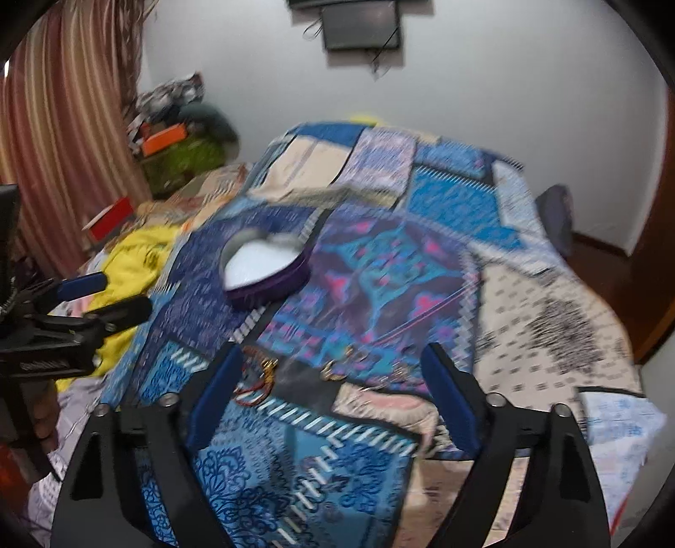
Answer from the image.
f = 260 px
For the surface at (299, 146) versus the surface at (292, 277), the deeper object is the surface at (299, 146).
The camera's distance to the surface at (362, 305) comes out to 25.3 cm.
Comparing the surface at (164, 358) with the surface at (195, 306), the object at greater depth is the surface at (195, 306).
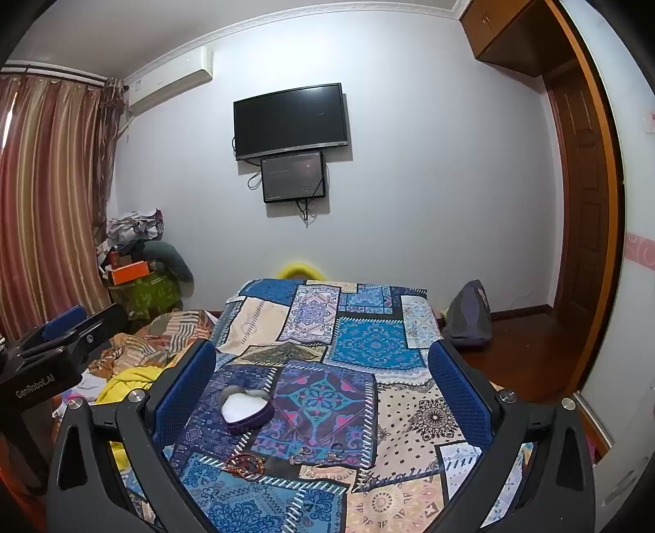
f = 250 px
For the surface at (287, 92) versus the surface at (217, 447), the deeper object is the surface at (287, 92).
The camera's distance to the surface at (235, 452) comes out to 31.3 cm.
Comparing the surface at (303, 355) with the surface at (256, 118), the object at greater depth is the surface at (256, 118).
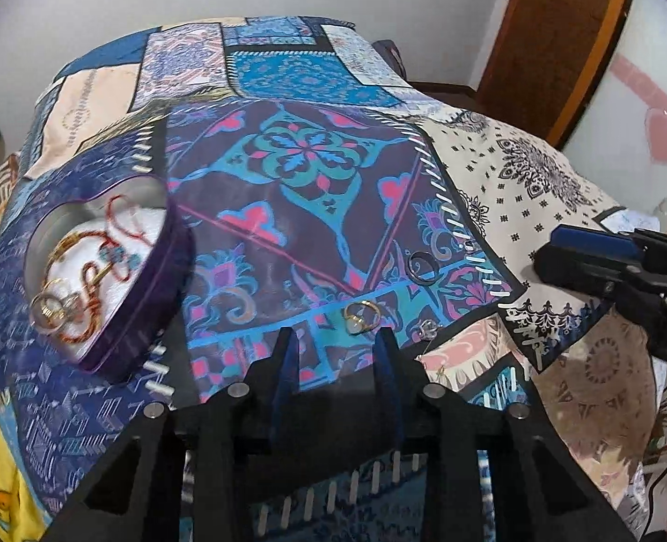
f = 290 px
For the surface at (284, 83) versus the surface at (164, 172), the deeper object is the surface at (284, 83).
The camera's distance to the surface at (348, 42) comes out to 50.0 cm.
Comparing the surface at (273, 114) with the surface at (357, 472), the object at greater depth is the surface at (273, 114).
